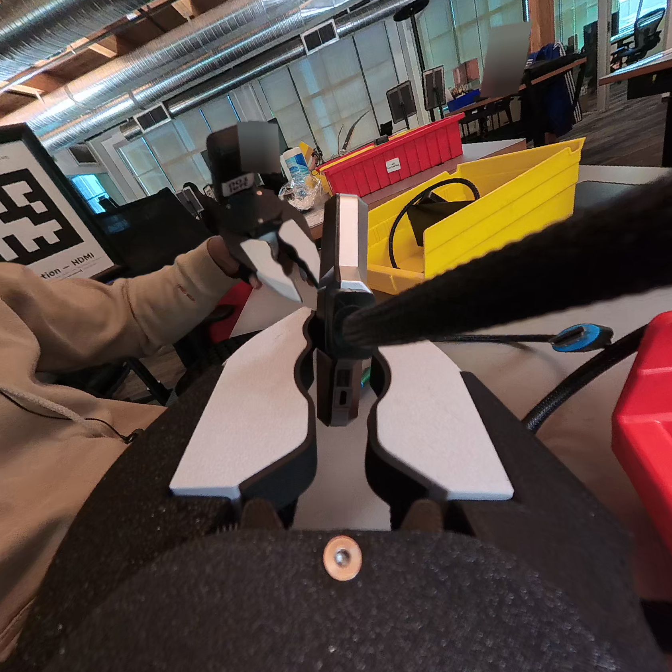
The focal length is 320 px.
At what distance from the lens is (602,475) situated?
179 millimetres

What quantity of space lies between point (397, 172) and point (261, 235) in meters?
0.72

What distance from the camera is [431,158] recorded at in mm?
926

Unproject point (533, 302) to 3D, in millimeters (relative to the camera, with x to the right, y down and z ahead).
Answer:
(29, -5, 46)

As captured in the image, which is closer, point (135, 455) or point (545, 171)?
point (135, 455)

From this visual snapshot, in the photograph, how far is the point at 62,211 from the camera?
0.68 metres

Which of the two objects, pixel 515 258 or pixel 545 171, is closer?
pixel 515 258

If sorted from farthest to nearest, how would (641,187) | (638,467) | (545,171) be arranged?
(545,171), (638,467), (641,187)

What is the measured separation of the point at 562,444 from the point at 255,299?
618 mm

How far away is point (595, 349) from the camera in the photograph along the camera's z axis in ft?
0.82

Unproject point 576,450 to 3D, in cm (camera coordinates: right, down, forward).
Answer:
(14.9, 7.0, 19.5)

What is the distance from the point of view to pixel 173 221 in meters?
1.23

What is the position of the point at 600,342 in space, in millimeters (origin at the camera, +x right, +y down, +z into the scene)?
(188, 4, 223)

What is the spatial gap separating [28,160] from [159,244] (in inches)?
20.94

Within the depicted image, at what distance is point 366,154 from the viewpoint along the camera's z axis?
0.91 meters

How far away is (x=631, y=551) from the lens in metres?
0.15

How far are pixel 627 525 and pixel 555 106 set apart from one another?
4032 mm

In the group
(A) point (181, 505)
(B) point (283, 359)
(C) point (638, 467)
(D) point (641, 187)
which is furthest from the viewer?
(C) point (638, 467)

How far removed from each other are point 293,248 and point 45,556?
33.2 centimetres

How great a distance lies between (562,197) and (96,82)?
6274mm

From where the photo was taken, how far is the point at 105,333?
439mm

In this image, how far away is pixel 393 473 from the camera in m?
0.07
